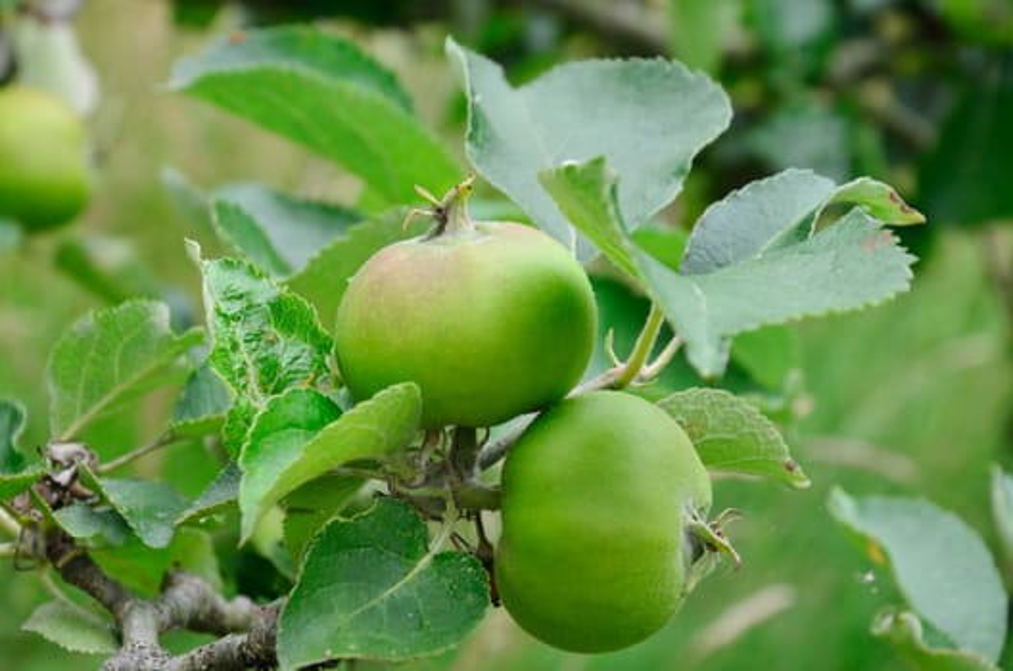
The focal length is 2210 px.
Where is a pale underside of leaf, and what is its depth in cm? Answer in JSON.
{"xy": [933, 566], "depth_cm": 61.6}
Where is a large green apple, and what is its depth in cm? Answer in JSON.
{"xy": [469, 323], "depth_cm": 42.1}
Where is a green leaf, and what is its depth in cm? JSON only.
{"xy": [323, 104], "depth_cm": 62.3}
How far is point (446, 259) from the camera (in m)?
0.426
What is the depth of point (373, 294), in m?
0.430
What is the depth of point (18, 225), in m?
0.805
